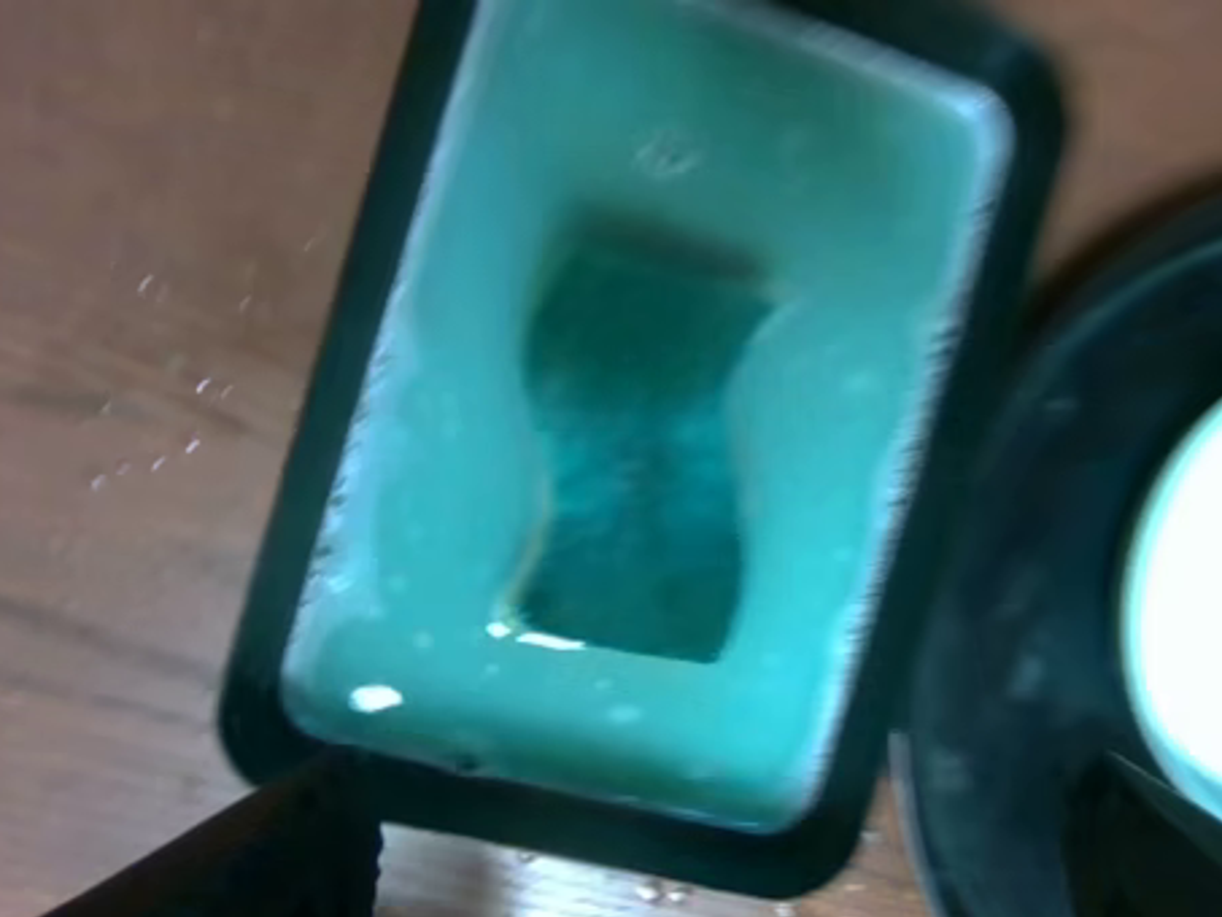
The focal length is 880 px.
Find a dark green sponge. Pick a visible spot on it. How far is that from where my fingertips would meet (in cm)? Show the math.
Where the fingertips would meet: at (708, 797), depth ≈ 9.5 cm
Dark green sponge: at (651, 311), depth ≈ 26.8 cm
Ahead = object depth - fingertip depth = 26.8 - 9.5 = 17.3 cm
Right of the fingertips ≈ -1.9 cm
Down from the fingertips ≈ -8.8 cm
Total distance = sqrt(ahead^2 + right^2 + down^2) = sqrt(17.3^2 + (-1.9)^2 + (-8.8)^2) = 19.5 cm
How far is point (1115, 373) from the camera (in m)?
0.30
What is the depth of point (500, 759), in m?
0.28
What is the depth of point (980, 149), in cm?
28.8
